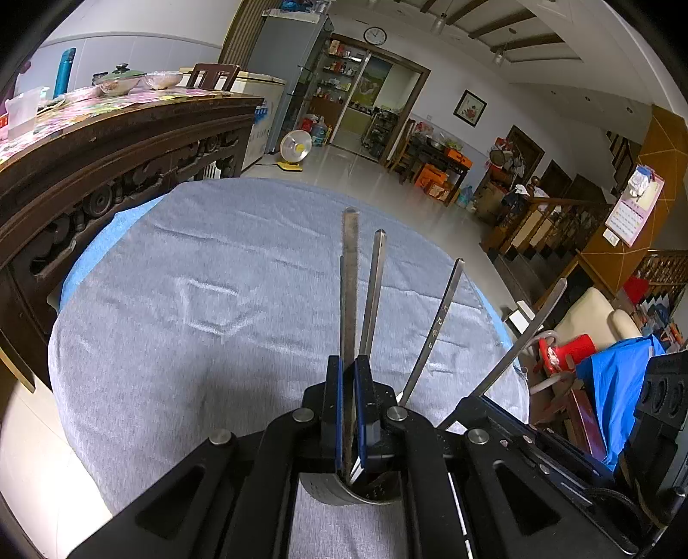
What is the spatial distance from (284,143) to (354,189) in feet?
2.969

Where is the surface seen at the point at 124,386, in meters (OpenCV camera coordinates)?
(-0.230, 0.096, 0.193)

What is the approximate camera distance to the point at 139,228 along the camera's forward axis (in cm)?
34.2

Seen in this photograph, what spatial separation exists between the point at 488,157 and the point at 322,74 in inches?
127.02

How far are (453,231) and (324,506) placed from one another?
326.9 cm

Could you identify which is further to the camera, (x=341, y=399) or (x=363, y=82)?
(x=363, y=82)

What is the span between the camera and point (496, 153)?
3.722 metres

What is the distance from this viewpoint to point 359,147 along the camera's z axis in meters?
4.325

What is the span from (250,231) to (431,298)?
1.230 ft

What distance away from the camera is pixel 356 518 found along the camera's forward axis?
0.193m

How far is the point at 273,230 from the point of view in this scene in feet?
1.589

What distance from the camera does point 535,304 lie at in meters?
1.921

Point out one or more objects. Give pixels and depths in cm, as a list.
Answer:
- grey cloth (193, 344): 26.7 cm
- metal cup (326, 490): 16.2 cm

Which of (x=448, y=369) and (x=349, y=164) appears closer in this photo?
(x=448, y=369)

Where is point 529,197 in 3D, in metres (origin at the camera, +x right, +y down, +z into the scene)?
(2.145, -1.124, 2.337)

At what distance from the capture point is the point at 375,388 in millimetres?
97

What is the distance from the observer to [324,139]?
3727 millimetres

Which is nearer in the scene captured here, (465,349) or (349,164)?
(465,349)
